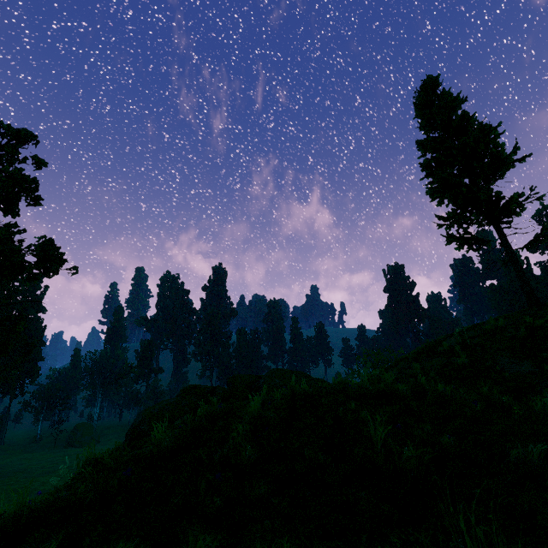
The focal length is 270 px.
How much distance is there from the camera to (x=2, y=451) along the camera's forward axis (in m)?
62.4

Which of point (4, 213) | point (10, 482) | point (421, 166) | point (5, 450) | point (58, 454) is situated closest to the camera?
point (421, 166)

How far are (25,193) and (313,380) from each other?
28224mm

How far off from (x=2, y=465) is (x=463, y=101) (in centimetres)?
8345

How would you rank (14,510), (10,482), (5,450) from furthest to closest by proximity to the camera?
(5,450) > (10,482) > (14,510)

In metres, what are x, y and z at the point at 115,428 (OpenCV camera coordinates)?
(-43.91, 42.73, 75.75)

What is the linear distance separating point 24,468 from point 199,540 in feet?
229

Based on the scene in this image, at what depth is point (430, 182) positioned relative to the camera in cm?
1758

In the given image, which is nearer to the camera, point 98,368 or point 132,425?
point 132,425

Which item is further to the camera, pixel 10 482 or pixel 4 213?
pixel 10 482

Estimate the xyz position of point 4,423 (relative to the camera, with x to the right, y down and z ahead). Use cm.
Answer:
(-6560, 3640, 6675)

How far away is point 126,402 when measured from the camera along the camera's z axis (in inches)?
3083

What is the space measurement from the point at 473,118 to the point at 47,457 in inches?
3251

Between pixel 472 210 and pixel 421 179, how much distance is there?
3849 mm

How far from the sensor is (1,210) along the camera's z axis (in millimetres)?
21766

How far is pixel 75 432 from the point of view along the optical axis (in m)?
67.6

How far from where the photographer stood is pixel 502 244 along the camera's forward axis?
568 inches

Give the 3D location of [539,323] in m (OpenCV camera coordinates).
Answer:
(9.12, 1.69, 9.43)

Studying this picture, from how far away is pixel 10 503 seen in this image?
33.4 metres

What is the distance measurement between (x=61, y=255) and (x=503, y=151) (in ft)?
95.7

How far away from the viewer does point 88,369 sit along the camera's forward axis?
254 ft

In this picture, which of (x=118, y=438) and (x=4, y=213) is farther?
(x=118, y=438)

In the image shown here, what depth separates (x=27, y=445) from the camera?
65812 mm
